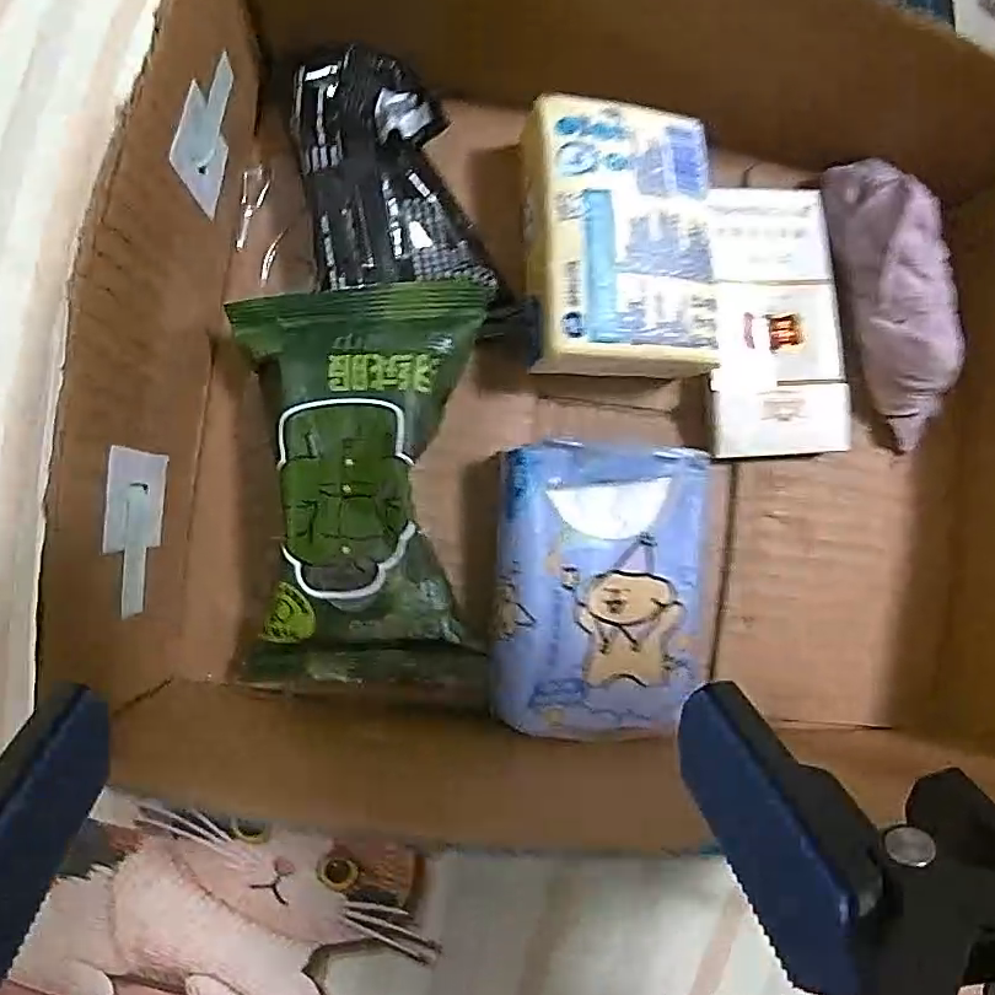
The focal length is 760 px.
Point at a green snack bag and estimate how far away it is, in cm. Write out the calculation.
Position in the image: (361, 367)
Opposite edges: (356, 289), (377, 681)
Apparent size = sqrt((377 - 356)^2 + (681 - 289)^2) = 393 px
True size ≈ 12.4 cm
Depth = focal length * true size / apparent size = 760 * 12.4 / 393 = 24.0 cm
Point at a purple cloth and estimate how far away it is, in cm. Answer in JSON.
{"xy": [893, 268], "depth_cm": 22.4}
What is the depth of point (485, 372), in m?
0.27
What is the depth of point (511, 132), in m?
0.27
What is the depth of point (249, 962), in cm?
26.3
